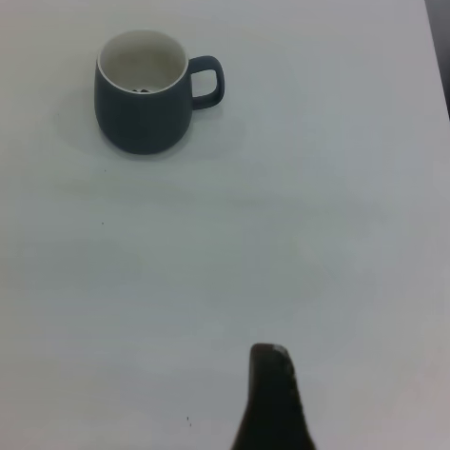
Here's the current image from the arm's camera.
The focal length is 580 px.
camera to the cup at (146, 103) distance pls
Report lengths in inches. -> 19.8 inches
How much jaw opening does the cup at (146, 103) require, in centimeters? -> 9.9 centimeters
